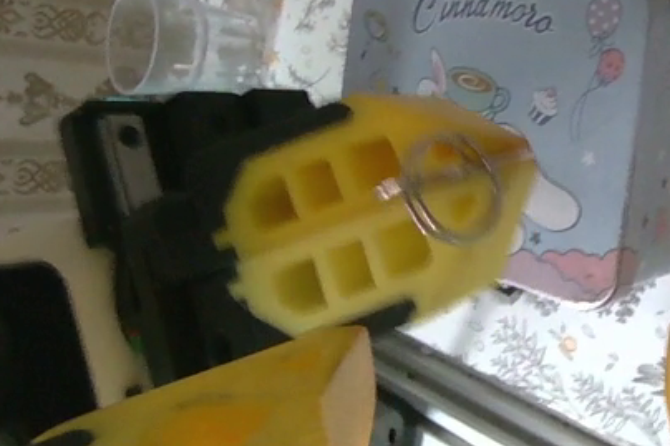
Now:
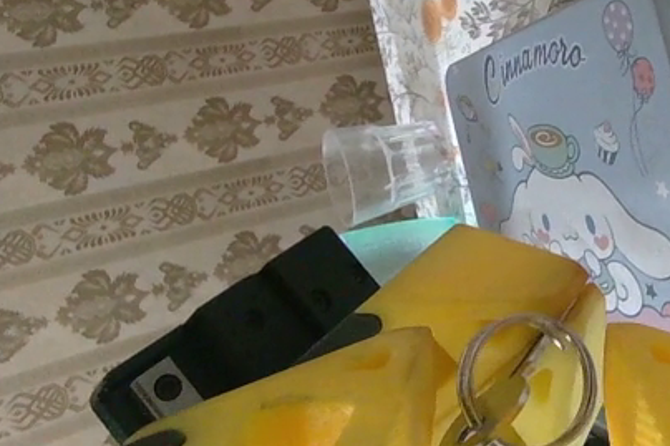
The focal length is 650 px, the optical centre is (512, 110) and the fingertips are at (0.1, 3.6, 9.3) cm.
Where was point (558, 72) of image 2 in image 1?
[515, 30]
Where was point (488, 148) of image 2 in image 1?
[387, 70]
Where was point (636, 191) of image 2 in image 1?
[558, 153]
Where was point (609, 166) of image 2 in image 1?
[537, 126]
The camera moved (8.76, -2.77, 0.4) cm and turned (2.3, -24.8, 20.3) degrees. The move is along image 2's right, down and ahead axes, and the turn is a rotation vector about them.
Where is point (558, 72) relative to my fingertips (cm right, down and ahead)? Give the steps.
In image 1: (515, 30)
Lens distortion: small
Corrected for the turn = (515, 30) rotated by (-2.3, 24.8, -20.3) degrees = (781, 1)
Parallax in x = 781 - 558 = 223 px
Pixels from centre = 781 - 512 = 269 px
Depth = (focal length × move right - pixels from centre × move ahead) / parallax = (650 × 8.76 - 269 × 0.4) / 223 = (5694 - 107.6) / 223 = 5586.4 / 223 = 25.1 cm
Right of the camera = (x - centre x) × depth / focal length = (558 - 512) × 25.1 / 650 = 1.8 cm
Down from the camera = (y - centre y) × depth / focal length = (72 - 110) × 25.1 / 650 = -1.5 cm
From the fingertips = (right, down, depth) - fingertips = (1.8, -1.5, 25.1) - (0.1, 3.6, 9.3) = (1.7, -5.1, 15.8) cm
Between the fingers? no
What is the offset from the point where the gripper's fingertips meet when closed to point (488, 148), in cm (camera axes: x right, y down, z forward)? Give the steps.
In image 1: (387, 70)
Lens distortion: small
Corrected for the turn = (387, 70) rotated by (-2.3, 24.8, -20.3) degrees = (665, 92)
Parallax in x = 665 - 488 = 177 px
Pixels from centre = 665 - 512 = 153 px
Depth = (focal length × move right - pixels from centre × move ahead) / parallax = (650 × 8.76 - 153 × 0.4) / 177 = (5694 - 61.2) / 177 = 5632.8 / 177 = 31.8 cm
Right of the camera = (x - centre x) × depth / focal length = (488 - 512) × 31.8 / 650 = -1.2 cm
Down from the camera = (y - centre y) × depth / focal length = (148 - 110) × 31.8 / 650 = 1.9 cm
From the fingertips = (right, down, depth) - fingertips = (-1.2, 1.9, 31.8) - (0.1, 3.6, 9.3) = (-1.3, -1.7, 22.5) cm
Between the fingers? no
